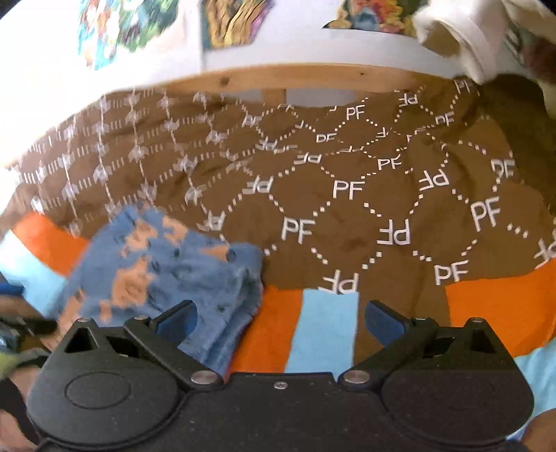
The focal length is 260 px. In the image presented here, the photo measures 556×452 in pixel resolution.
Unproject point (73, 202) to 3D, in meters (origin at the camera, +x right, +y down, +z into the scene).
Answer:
(-0.359, -0.065, 0.335)

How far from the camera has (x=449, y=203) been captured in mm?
213

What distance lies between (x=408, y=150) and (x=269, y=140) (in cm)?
24.9

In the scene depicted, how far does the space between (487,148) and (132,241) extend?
1.356ft

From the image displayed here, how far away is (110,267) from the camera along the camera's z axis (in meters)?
0.223

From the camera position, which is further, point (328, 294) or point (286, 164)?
point (286, 164)

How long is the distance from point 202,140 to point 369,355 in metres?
0.440

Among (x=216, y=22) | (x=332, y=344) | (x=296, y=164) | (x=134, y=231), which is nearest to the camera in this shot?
(x=332, y=344)

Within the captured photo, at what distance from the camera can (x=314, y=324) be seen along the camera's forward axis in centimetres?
19.9

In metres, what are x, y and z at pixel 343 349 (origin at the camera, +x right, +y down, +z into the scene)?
(0.045, 0.081, 0.175)

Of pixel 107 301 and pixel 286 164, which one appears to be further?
pixel 286 164

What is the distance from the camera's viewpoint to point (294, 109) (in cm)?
46.1

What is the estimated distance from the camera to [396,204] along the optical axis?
24.4cm

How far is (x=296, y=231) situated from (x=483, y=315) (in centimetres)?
19.4

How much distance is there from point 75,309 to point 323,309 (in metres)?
0.249

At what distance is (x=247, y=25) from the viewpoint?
0.446 m

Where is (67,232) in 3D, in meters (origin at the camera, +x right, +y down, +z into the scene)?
(-0.347, -0.013, 0.314)

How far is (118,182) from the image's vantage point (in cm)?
36.2

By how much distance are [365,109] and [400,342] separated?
1.363 ft

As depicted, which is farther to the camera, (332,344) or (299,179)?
(299,179)

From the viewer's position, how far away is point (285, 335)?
19.1cm

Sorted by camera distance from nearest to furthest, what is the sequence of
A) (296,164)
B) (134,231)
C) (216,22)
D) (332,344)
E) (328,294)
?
(332,344) → (328,294) → (134,231) → (296,164) → (216,22)

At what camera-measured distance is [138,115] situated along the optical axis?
0.436 metres
